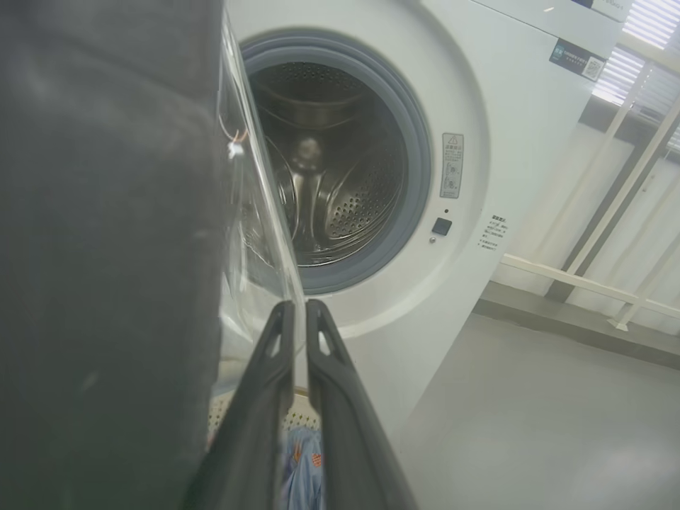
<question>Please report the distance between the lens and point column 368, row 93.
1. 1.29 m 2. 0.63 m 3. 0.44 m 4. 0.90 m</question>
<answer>3</answer>
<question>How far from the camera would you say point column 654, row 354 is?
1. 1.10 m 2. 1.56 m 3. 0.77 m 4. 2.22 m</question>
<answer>2</answer>
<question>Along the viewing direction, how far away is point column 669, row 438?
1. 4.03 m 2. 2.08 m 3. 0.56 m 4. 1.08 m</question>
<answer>4</answer>
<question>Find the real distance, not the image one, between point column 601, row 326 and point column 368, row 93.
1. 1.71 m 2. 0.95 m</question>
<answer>1</answer>
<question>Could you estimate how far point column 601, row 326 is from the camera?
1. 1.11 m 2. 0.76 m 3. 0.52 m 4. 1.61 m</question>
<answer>4</answer>
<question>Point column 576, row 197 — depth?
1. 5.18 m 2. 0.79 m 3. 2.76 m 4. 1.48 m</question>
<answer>4</answer>
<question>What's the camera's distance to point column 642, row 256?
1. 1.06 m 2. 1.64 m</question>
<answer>2</answer>
